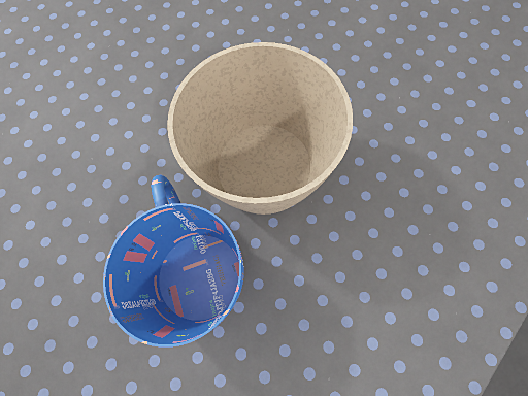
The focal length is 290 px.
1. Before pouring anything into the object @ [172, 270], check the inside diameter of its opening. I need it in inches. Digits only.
4
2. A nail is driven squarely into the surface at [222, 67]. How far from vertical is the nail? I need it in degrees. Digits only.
84
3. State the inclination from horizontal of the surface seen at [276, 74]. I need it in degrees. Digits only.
81
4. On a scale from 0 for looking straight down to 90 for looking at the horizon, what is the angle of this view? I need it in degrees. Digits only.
18
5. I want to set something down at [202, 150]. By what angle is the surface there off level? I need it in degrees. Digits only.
78
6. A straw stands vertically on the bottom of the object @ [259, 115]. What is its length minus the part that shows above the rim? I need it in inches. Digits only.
4
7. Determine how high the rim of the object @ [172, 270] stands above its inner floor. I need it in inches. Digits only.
3
